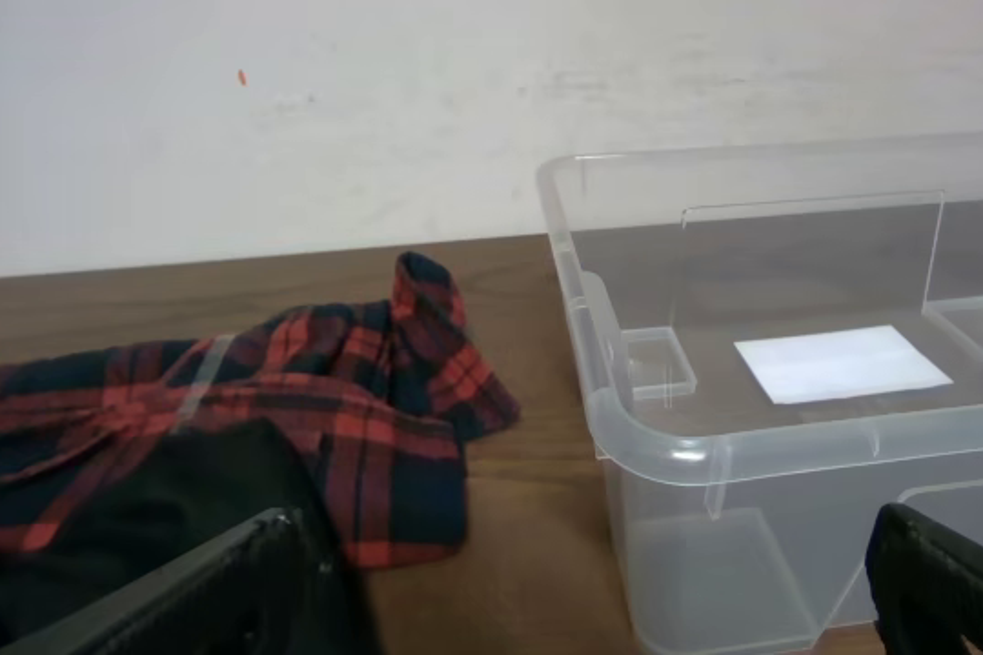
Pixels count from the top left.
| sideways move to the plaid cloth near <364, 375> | Left 119 mm |
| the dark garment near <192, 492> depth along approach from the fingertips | 119 mm |
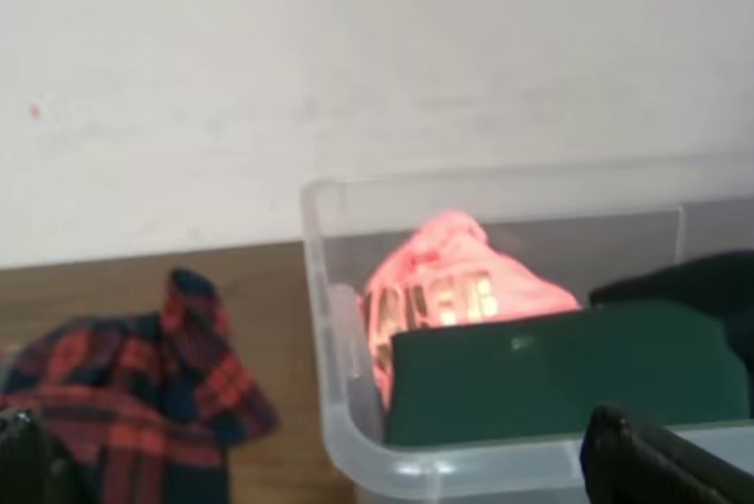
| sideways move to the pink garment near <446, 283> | Right 97 mm |
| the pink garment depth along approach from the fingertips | 257 mm |
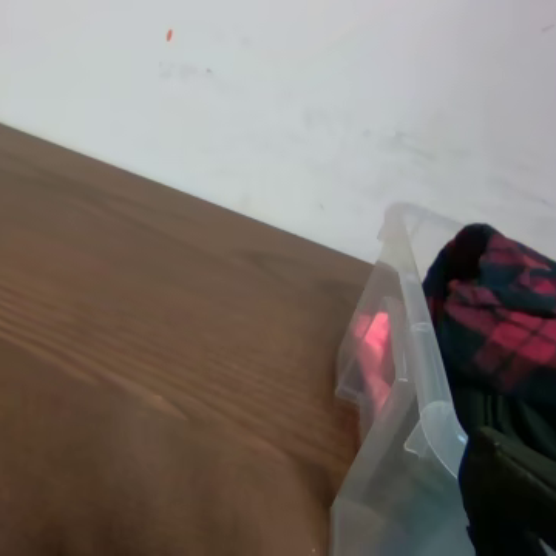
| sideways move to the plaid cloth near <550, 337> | Right 176 mm |
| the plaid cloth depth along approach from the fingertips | 148 mm |
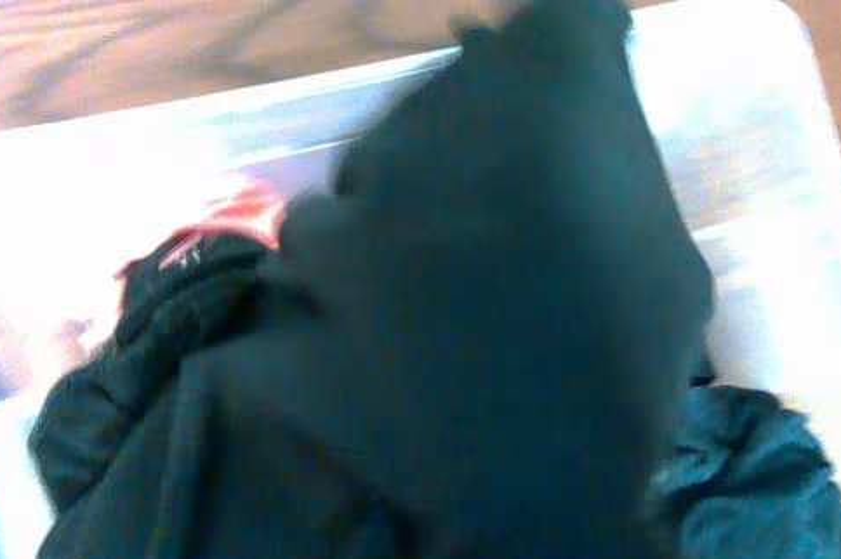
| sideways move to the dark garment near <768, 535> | Right 131 mm |
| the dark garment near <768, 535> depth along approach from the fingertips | 115 mm |
